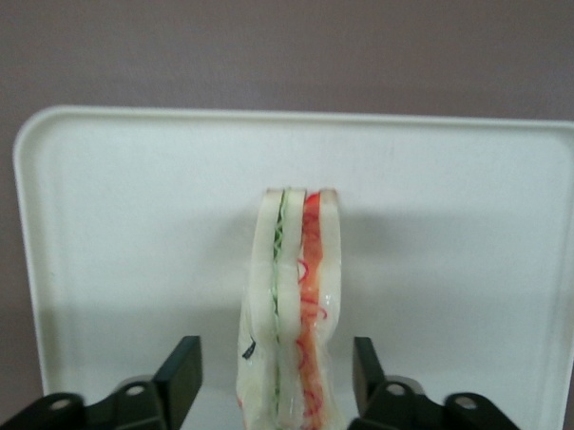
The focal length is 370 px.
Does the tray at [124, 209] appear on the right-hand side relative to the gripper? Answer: nope
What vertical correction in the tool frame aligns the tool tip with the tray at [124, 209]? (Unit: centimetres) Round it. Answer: 5 centimeters up
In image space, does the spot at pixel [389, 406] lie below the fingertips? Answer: yep
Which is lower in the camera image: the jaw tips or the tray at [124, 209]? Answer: the jaw tips
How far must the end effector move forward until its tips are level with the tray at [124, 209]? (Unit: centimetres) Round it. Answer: ~8 centimeters
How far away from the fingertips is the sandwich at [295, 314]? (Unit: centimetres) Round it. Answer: ~3 centimeters
